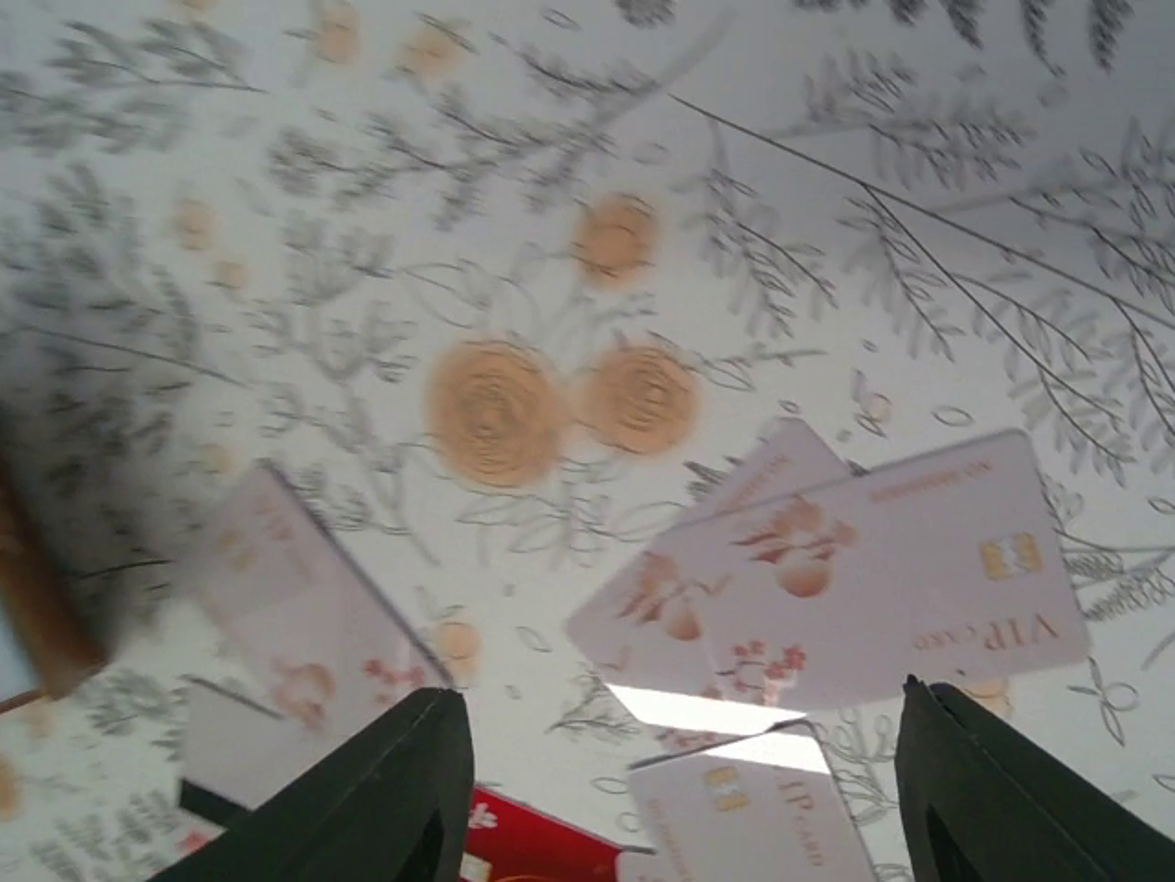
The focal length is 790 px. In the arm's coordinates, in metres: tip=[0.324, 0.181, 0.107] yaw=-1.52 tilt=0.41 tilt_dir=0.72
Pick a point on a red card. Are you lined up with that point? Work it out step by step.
Red card: at (525, 846)
Spot straight below the gripper: (804, 538)
Gap right in the picture ≈ -0.079 m
Gap up in the picture ≈ -0.096 m
Picture right, in the arm's axes = (cos(yaw), sin(yaw)) = (cos(-1.52), sin(-1.52)) = (0.051, -0.999)
Picture up, in the arm's axes = (-sin(yaw), cos(yaw)) = (0.999, 0.051)
Move = gap right × picture right + gap up × picture up = -0.079 × (0.051, -0.999) + (-0.096) × (0.999, 0.051) = (-0.100, 0.074) m
New position = tip + move = (0.324, 0.181) + (-0.100, 0.074) = (0.224, 0.255) m
Length of the move = √((-0.100)² + 0.074²) = 0.124 m
Lined up (within 0.02 m)? 0.124 ≥ 0.02, so no
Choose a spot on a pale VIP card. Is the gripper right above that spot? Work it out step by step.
Pale VIP card: at (740, 807)
Spot straight below the gripper: (804, 538)
Gap right in the picture ≈ -0.016 m
Gap up in the picture ≈ -0.073 m
Picture right, in the arm's axes = (cos(yaw), sin(yaw)) = (cos(-1.52), sin(-1.52)) = (0.051, -0.999)
Picture up, in the arm's axes = (-sin(yaw), cos(yaw)) = (0.999, 0.051)
Move = gap right × picture right + gap up × picture up = -0.016 × (0.051, -0.999) + (-0.073) × (0.999, 0.051) = (-0.074, 0.012) m
New position = tip + move = (0.324, 0.181) + (-0.074, 0.012) = (0.250, 0.193) m
Length of the move = √((-0.074)² + 0.012²) = 0.075 m
Lined up (within 0.02 m)? 0.075 ≥ 0.02, so no
